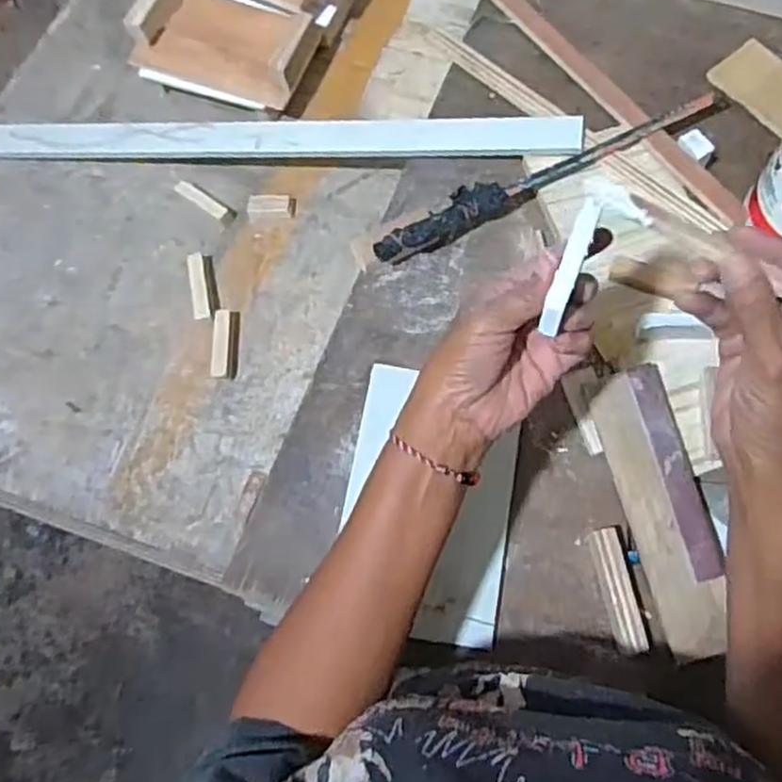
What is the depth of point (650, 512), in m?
0.487
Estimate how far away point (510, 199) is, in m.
0.583
